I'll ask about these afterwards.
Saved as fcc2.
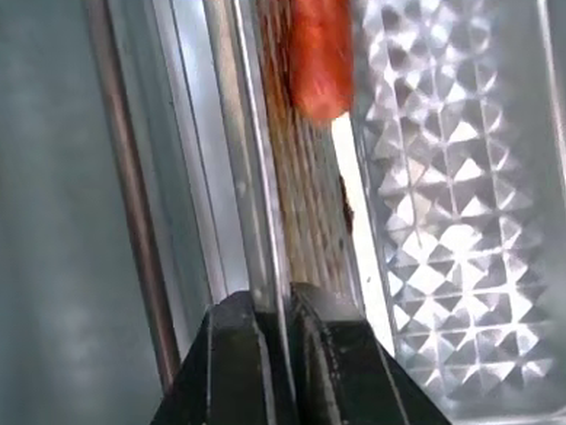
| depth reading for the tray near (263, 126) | 79 mm |
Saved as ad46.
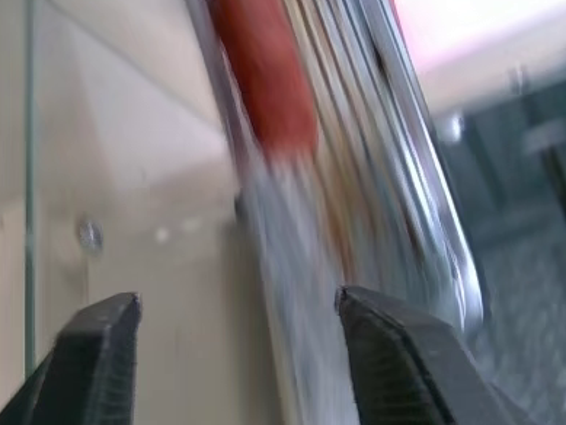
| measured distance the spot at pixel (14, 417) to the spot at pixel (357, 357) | 51 mm |
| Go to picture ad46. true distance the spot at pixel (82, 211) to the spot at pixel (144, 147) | 73 mm |
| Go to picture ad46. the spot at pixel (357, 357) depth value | 90 mm |
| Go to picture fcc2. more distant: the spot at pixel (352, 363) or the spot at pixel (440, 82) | the spot at pixel (440, 82) |
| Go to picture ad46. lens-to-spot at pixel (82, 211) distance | 212 mm |
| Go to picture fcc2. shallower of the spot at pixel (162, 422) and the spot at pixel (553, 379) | the spot at pixel (162, 422) |
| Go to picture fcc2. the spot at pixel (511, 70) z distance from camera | 237 mm |
